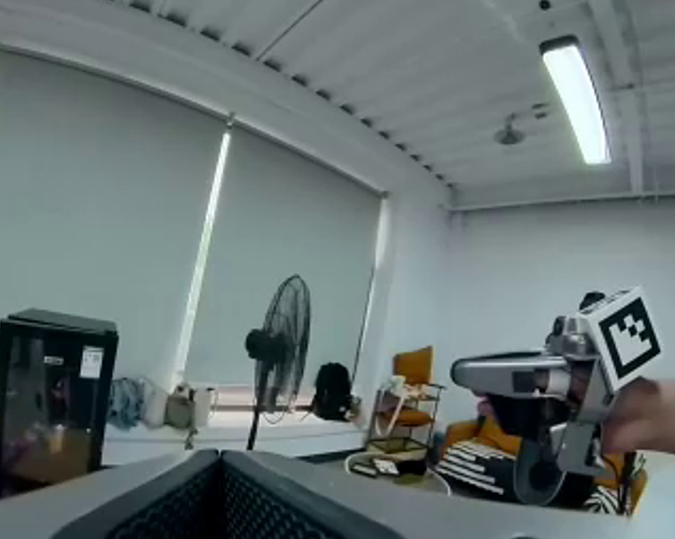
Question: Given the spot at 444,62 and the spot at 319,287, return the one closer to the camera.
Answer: The spot at 444,62

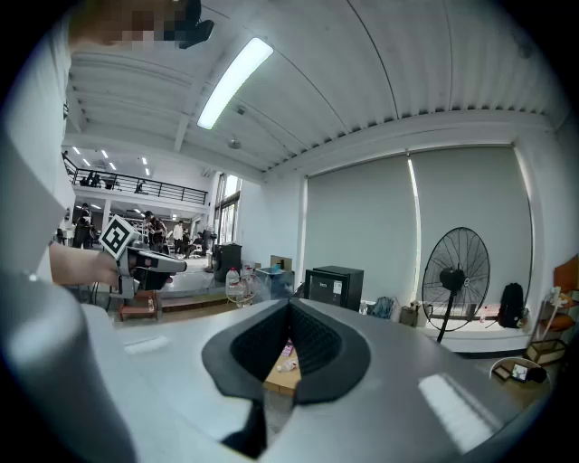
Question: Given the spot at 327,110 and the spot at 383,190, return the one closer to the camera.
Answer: The spot at 327,110

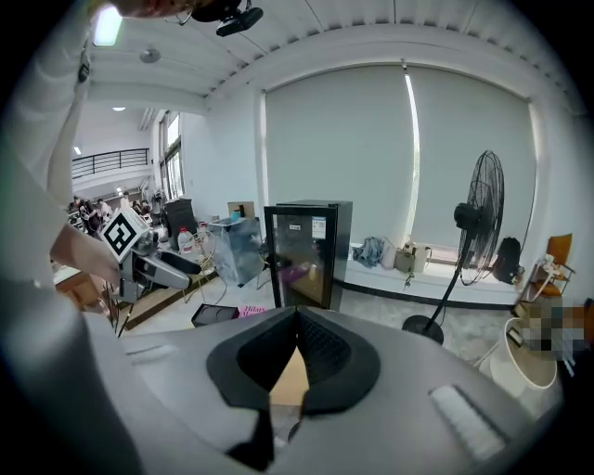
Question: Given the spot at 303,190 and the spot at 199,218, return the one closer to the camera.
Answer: The spot at 303,190

